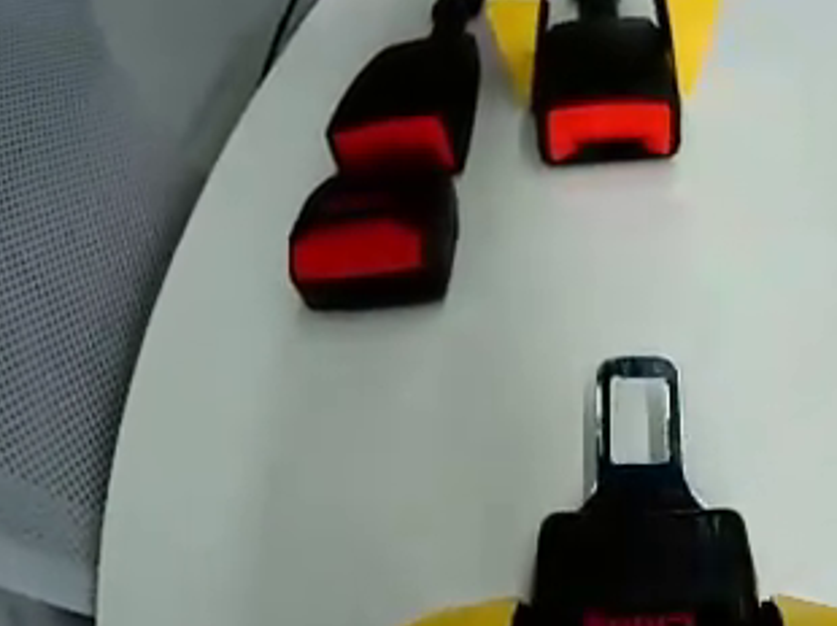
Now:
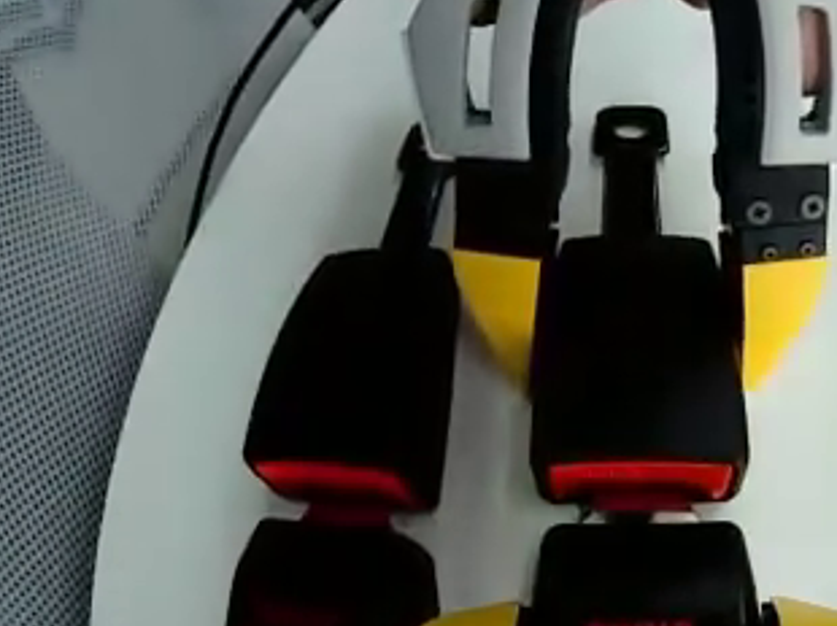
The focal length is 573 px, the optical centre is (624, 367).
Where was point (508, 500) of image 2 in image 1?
[516, 174]
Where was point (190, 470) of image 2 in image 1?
[267, 206]
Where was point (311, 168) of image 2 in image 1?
[362, 36]
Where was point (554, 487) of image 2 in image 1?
[548, 134]
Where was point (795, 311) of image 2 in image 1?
[702, 38]
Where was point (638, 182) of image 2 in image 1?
[603, 8]
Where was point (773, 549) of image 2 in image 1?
[708, 194]
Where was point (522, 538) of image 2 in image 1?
[525, 192]
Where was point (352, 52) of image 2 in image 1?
out of view
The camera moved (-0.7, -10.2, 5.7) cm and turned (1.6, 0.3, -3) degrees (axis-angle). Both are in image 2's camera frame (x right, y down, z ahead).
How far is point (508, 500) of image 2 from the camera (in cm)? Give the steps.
In image 1: (516, 174)
Lens distortion: too large to triangulate
Depth by eye ≈ 14.4 cm
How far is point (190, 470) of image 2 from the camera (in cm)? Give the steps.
In image 1: (267, 206)
Lens distortion: too large to triangulate
Depth by eye ≈ 14.2 cm
